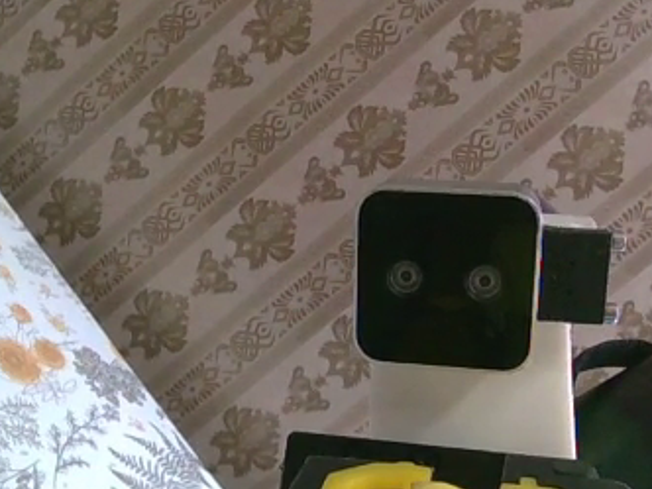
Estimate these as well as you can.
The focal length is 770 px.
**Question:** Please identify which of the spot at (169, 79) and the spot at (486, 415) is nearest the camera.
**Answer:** the spot at (486, 415)

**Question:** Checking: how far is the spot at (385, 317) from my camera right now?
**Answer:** 170 mm

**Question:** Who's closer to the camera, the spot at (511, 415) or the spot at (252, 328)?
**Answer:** the spot at (511, 415)

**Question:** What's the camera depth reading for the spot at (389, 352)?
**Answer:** 171 mm

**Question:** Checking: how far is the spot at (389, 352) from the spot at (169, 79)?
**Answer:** 631 mm

